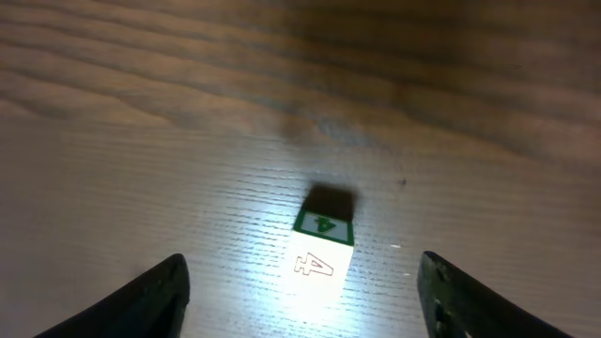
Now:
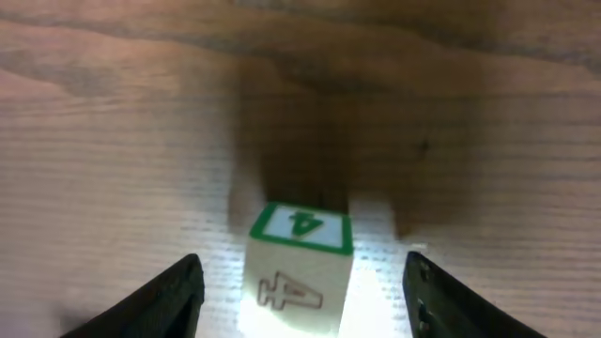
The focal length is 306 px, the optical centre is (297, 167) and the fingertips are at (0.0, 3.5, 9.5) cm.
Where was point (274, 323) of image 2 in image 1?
[303, 282]
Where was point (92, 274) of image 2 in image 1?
[168, 248]
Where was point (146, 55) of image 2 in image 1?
[229, 108]
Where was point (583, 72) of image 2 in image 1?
[501, 148]
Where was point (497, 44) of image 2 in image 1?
[452, 126]
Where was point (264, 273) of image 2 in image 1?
[300, 252]
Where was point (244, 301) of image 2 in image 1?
[286, 269]
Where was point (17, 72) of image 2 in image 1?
[139, 109]
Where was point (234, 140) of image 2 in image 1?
[280, 167]
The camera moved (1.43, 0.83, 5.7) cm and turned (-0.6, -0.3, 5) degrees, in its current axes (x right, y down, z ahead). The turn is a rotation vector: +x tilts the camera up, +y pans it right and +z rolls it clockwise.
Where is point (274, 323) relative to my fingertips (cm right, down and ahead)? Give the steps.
Match in image 1: (303, 282)
Lens distortion: small
Without the rotation = (303, 282) rotated by (0.6, 0.3, -5) degrees = (314, 277)
Parallax in y = 277 − 323 = -46 px
Pixels from centre = 277 − 167 = 110 px
Depth = (focal length × move down − pixels from centre × move ahead) ÷ parallax = (306 × 0.83 − 110 × 5.7) ÷ (-46) = (253.98 − 627) ÷ (-46) = -373.02 ÷ (-46) = 8.1 cm
Right of the camera = (x − centre x) × depth ÷ focal length = (274 − 297) × 8.1 ÷ 306 = -0.6 cm
Down from the camera = (y − centre y) × depth ÷ focal length = (323 − 167) × 8.1 ÷ 306 = 4.1 cm
Offset = (right, down, depth) − fingertips = (-0.6, 4.1, 8.1) − (0.0, 3.5, 9.5) = (-0.6, 0.6, -1.4) cm
Is that point where the fingertips would close? yes
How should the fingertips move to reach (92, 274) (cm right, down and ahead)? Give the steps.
Match in image 1: (168, 248)
Lens distortion: small
Without the rotation = (168, 248) rotated by (0.6, 0.3, -5) degrees = (178, 255)
Parallax in x = 178 − 92 = 86 px
Pixels from centre = 178 − 297 = -119 px
Depth = (focal length × move right − pixels from centre × move ahead) ÷ parallax = (306 × 1.43 − (-119) × 5.7) ÷ 86 = (437.58 − (-678.3)) ÷ 86 = 1115.88 ÷ 86 = 13.0 cm
Right of the camera = (x − centre x) × depth ÷ focal length = (92 − 297) × 13.0 ÷ 306 = -8.7 cm
Down from the camera = (y − centre y) × depth ÷ focal length = (274 − 167) × 13.0 ÷ 306 = 4.5 cm
Offset = (right, down, depth) − fingertips = (-8.7, 4.5, 13.0) − (0.0, 3.5, 9.5) = (-8.7, 1.0, 3.5) cm
Is that point where the fingertips would close? no
